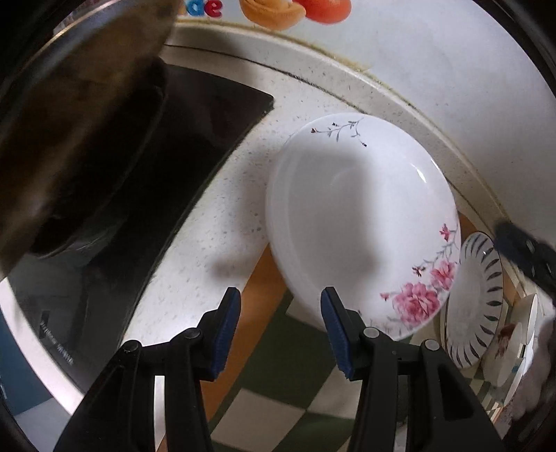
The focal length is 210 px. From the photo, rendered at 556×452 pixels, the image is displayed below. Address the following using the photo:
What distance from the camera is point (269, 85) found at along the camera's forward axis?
20.6 centimetres

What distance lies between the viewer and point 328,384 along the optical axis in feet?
0.523

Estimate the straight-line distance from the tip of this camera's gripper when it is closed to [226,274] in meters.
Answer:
0.055

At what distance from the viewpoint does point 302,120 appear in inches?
7.93

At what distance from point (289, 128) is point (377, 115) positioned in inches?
4.72

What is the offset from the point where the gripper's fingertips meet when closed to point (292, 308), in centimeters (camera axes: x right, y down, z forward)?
(1.0, 2.5, 3.7)

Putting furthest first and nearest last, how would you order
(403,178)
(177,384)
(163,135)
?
(403,178) → (163,135) → (177,384)

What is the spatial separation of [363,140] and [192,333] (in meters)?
0.207

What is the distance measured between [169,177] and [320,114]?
17.1 cm

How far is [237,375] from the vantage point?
0.151m

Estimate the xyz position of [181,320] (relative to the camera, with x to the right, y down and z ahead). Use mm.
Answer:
(-82, 70, 152)

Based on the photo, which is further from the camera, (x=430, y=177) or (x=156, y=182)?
(x=430, y=177)

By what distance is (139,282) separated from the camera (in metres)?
0.148

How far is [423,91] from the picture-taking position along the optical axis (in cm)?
15.6

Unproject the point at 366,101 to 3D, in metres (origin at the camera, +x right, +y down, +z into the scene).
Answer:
(0.104, -0.162, 0.204)

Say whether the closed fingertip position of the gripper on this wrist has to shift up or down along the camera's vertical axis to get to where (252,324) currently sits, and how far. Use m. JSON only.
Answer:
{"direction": "down", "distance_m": 0.037}

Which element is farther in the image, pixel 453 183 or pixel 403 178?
pixel 453 183

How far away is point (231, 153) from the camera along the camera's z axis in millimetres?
183

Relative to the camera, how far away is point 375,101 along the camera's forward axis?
0.197m

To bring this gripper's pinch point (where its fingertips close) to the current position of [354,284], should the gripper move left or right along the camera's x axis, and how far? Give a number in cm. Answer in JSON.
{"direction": "right", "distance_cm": 6.5}

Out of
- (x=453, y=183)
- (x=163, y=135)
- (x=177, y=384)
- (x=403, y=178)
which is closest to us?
(x=177, y=384)

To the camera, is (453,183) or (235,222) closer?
(235,222)

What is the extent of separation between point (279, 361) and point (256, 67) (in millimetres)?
328

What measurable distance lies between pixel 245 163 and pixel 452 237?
8.88 inches

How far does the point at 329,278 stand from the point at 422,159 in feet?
0.543

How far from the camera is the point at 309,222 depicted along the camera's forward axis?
0.577 feet

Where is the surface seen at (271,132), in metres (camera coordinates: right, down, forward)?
(-0.009, -0.102, 0.193)
